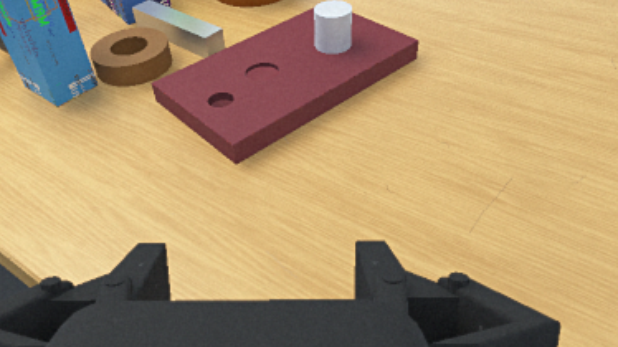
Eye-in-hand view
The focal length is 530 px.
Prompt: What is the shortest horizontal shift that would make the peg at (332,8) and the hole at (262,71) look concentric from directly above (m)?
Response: approx. 0.07 meters

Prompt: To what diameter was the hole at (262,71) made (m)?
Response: approx. 0.03 meters

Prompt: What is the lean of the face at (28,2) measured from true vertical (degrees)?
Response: approx. 1°

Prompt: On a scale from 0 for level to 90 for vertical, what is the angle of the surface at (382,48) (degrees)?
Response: approx. 1°

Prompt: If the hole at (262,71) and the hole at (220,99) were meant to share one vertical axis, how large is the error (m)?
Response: approx. 0.05 meters

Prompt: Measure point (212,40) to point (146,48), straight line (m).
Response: approx. 0.06 meters

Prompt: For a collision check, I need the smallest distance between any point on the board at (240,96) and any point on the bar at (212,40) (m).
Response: approx. 0.02 meters

